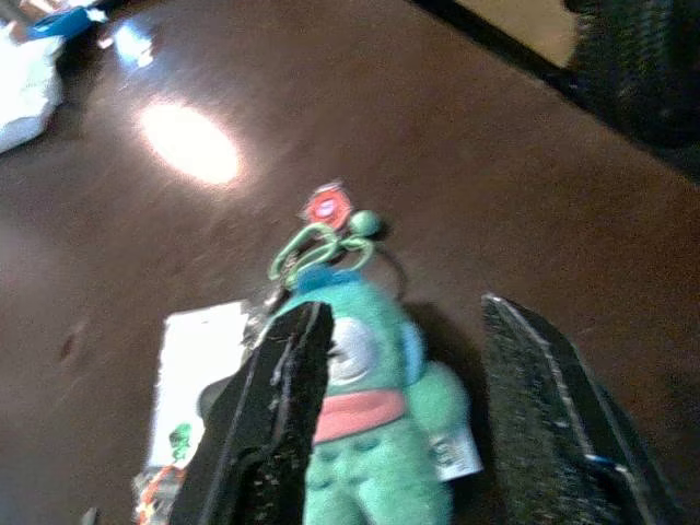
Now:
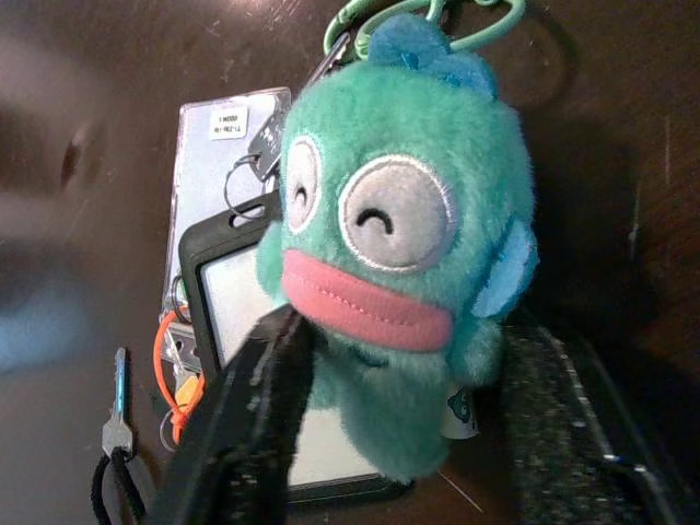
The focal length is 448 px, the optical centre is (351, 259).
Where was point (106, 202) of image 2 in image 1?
[97, 382]
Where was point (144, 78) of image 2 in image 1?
[141, 290]
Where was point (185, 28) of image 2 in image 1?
[176, 260]
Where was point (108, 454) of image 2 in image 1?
out of view
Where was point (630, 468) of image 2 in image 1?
on the gripper
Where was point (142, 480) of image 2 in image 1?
out of view
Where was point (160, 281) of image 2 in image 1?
[138, 444]
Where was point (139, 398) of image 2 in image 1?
out of view
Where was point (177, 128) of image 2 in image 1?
[164, 326]
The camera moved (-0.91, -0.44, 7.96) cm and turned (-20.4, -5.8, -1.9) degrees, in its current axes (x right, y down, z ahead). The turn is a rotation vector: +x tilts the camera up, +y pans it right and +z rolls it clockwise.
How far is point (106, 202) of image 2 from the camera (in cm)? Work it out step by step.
Same point in image 1: (97, 382)
Lens distortion: small
Without the rotation = (97, 382) rotated by (20.4, 5.8, 1.9) degrees = (159, 210)
Shift in x = 159 - 106 = 53 px
Pixels from centre = 159 - 351 = -192 px
Depth = (focal length * move right - pixels from centre * move ahead) / shift = (448 * (-0.91) - (-192) * 7.96) / 53 = (-407.68 - (-1528.32)) / 53 = 1120.64 / 53 = 21.1 cm
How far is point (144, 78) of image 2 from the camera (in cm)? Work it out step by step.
Same point in image 1: (141, 290)
Lens distortion: small
Without the rotation = (141, 290) rotated by (20.4, 5.8, 1.9) degrees = (189, 122)
Shift in x = 189 - 144 = 45 px
Pixels from centre = 189 - 351 = -162 px
Depth = (focal length * move right - pixels from centre * move ahead) / shift = (448 * (-0.91) - (-162) * 7.96) / 45 = (-407.68 - (-1289.52)) / 45 = 881.84 / 45 = 19.6 cm
